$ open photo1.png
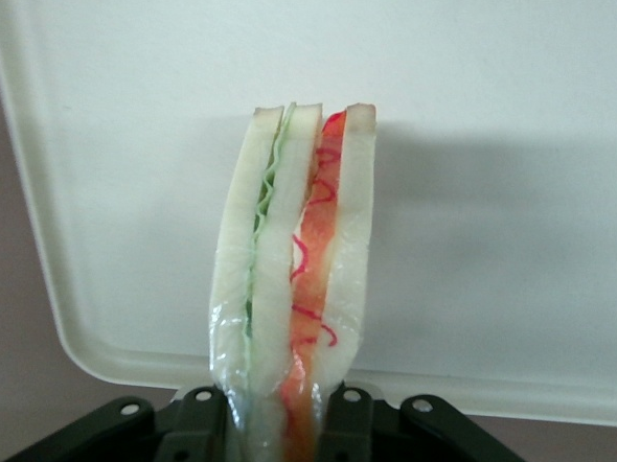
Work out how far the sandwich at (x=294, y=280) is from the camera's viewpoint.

The camera is 0.125 meters from the sandwich at (x=294, y=280).

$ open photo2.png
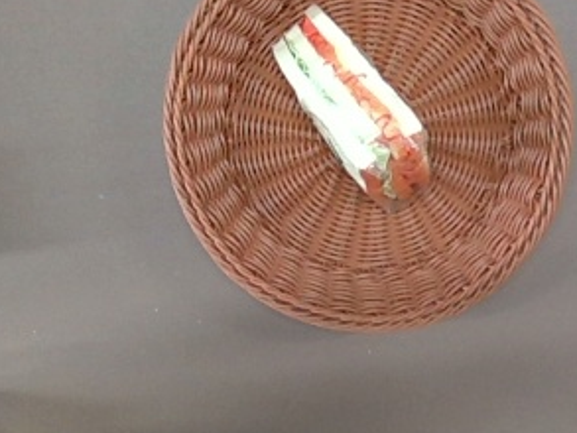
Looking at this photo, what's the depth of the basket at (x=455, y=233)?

Estimated at 0.594 meters.

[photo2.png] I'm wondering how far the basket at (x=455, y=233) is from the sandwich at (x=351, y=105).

My estimate is 0.150 meters.

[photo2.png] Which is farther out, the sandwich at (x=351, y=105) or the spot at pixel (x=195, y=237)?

The spot at pixel (x=195, y=237) is the farther one.

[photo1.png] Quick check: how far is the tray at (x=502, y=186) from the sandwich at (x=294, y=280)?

Straight line: 0.135 meters.

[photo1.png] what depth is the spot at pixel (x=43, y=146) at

Maybe 0.219 meters.

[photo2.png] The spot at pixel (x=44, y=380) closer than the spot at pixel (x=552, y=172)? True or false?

false

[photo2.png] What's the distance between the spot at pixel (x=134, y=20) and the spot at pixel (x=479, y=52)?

~0.262 meters

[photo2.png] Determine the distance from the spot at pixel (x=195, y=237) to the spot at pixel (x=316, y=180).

It's about 0.110 meters.

